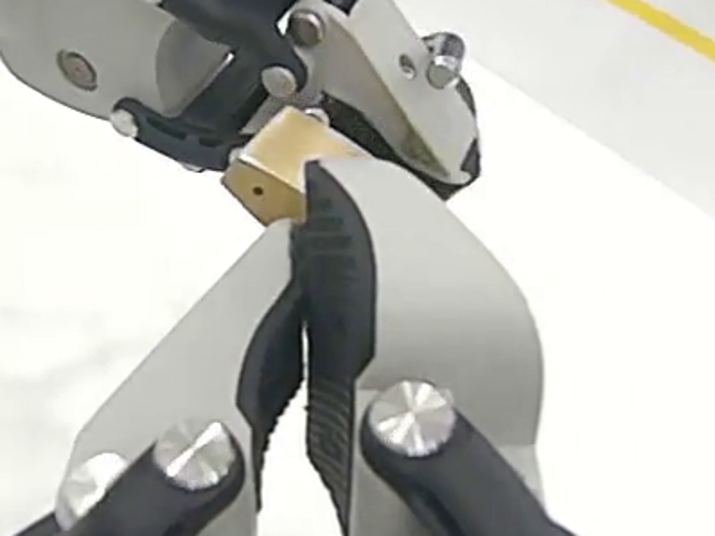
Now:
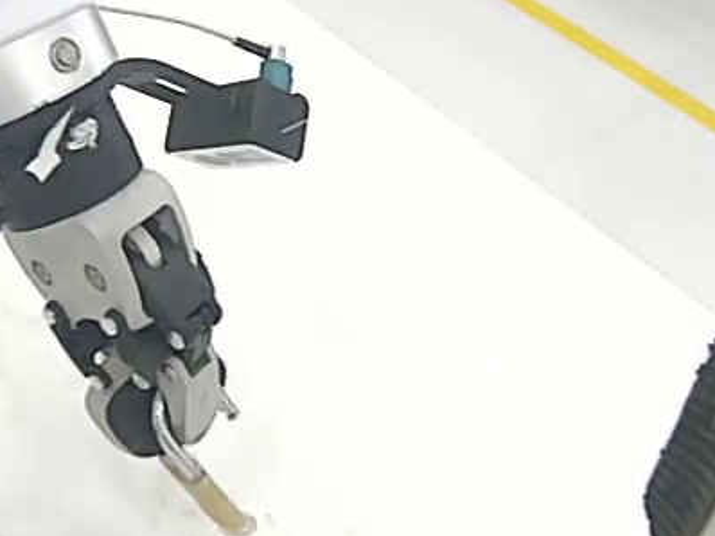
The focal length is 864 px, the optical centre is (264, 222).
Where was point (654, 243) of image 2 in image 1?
[678, 192]
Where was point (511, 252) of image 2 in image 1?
[613, 244]
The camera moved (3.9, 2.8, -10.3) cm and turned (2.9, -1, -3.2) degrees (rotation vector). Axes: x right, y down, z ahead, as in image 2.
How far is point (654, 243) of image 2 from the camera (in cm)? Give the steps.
In image 1: (678, 192)
Lens distortion: small
Without the rotation = (678, 192) rotated by (-2.9, 1, 3.2) degrees = (697, 259)
Parallax in x = 697 - 654 = 43 px
Pixels from centre = 697 - 264 = 433 px
Depth = (focal length * move right - pixels from centre * move ahead) / parallax = (864 * 3.9 - 433 * (-10.3)) / 43 = (3369.6 - (-4459.9)) / 43 = 7829.5 / 43 = 182.1 cm
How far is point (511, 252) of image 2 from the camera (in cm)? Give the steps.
In image 1: (613, 244)
Lens distortion: small
Without the rotation = (613, 244) rotated by (-2.9, 1, 3.2) degrees = (629, 308)
Parallax in x = 629 - 511 = 118 px
Pixels from centre = 629 - 264 = 365 px
Depth = (focal length * move right - pixels from centre * move ahead) / parallax = (864 * 3.9 - 365 * (-10.3)) / 118 = (3369.6 - (-3759.5)) / 118 = 7129.1 / 118 = 60.4 cm
